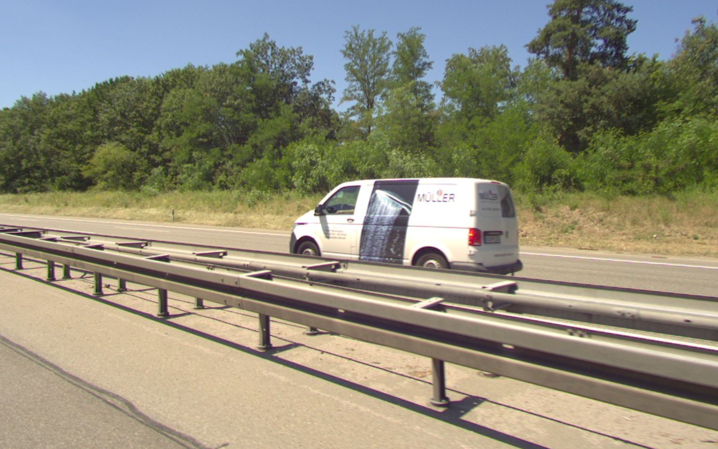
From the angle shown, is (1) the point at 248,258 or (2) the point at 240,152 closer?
(1) the point at 248,258

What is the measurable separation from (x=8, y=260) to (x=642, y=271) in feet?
40.9

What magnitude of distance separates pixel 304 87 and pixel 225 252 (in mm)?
53419

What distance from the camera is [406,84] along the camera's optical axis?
144 ft

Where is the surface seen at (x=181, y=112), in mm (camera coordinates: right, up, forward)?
(-20059, 12251, 58722)

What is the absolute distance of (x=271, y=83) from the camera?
6237 centimetres

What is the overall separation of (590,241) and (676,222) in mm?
1051

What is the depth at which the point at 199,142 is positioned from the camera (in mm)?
60364

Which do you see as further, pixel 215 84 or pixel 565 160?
pixel 215 84

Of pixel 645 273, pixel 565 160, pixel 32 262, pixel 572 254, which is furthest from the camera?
pixel 565 160

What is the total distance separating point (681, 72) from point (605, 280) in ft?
104

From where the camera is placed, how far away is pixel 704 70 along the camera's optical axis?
112 ft

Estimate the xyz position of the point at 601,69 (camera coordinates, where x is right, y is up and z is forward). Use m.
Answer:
(14.24, 8.86, 31.08)

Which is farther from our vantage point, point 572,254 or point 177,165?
point 177,165

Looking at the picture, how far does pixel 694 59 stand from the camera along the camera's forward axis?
3396cm

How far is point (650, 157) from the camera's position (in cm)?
2366

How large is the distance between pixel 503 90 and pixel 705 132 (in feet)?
64.5

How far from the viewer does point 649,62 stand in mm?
35121

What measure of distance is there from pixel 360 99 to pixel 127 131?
147 feet

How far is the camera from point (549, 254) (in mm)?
7841

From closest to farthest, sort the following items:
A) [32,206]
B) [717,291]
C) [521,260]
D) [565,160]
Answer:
[717,291] < [521,260] < [565,160] < [32,206]

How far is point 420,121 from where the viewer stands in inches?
1523

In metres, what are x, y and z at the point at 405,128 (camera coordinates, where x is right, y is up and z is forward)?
(3.49, 7.03, 39.91)
